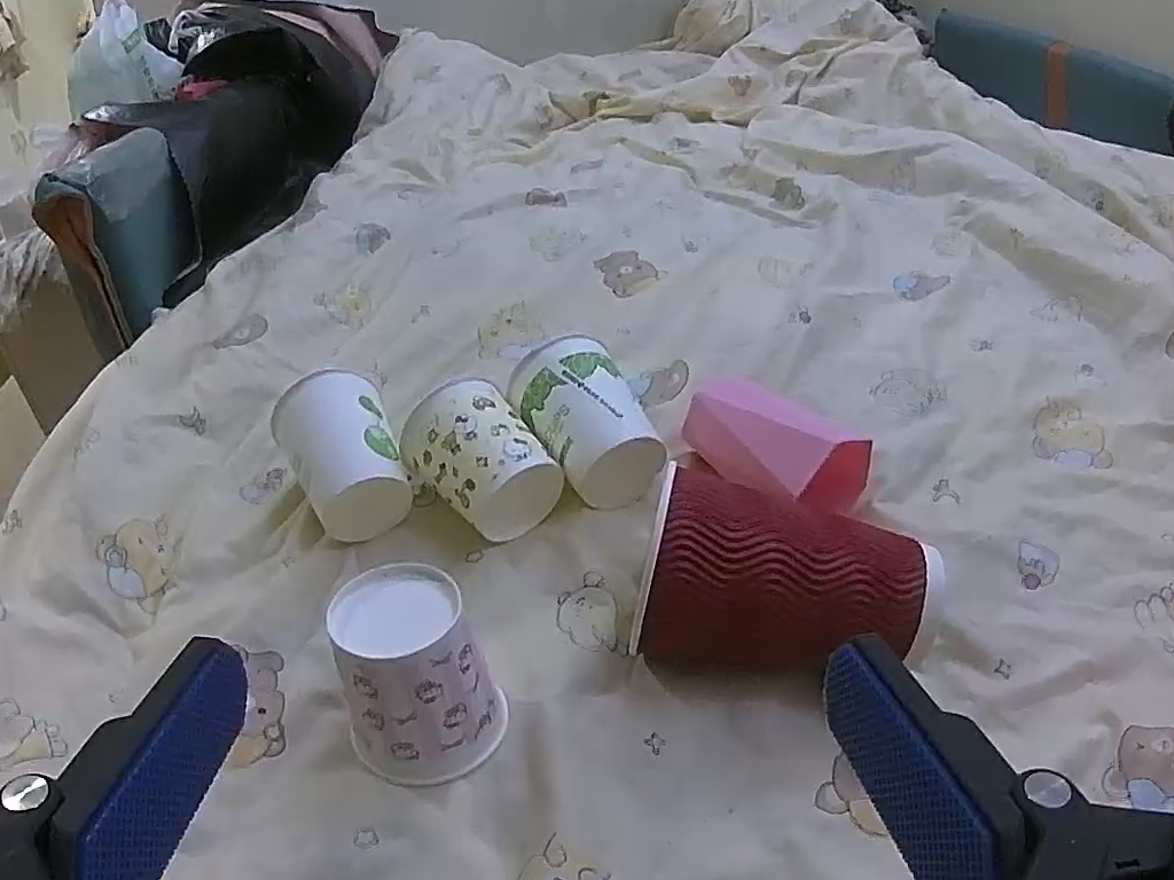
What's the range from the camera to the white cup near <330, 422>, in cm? 37.9cm.
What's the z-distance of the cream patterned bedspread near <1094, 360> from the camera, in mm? 413mm.
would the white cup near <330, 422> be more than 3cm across Yes.
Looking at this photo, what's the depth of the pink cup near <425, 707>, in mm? 250mm.
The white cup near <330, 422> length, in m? 0.101m.
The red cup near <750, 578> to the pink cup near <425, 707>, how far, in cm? 13.5cm.
